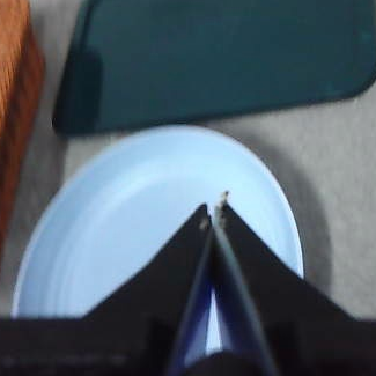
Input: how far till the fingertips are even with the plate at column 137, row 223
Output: 20.8 cm forward.
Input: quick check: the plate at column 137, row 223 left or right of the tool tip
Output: For the plate at column 137, row 223, it's left.
